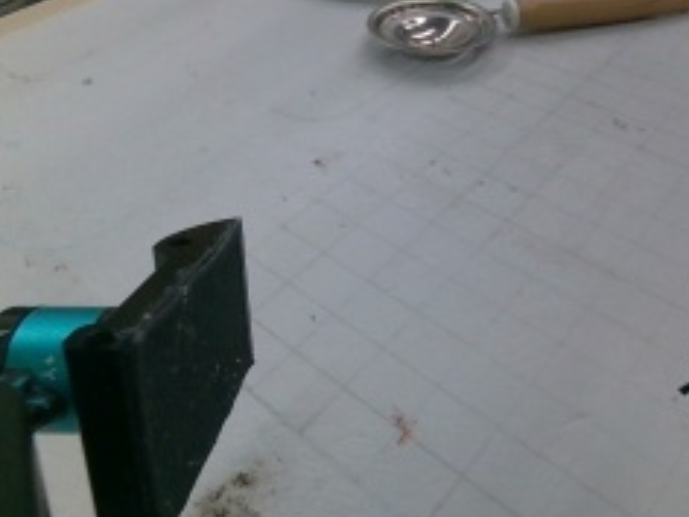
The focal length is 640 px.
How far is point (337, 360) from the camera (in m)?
0.213
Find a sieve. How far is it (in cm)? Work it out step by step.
Location: (430, 27)
Edges: (369, 30), (660, 16)
Span in the image = √((660 - 369)² + (30 - 16)²) = 291 px
True span ≈ 17.7 cm
Distance from the camera = focal length × true span / span in the image = 640 × 17.7 / 291 = 38.9 cm
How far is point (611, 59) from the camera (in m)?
0.348
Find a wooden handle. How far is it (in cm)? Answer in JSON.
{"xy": [599, 7], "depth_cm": 36.3}
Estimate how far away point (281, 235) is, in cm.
25.6
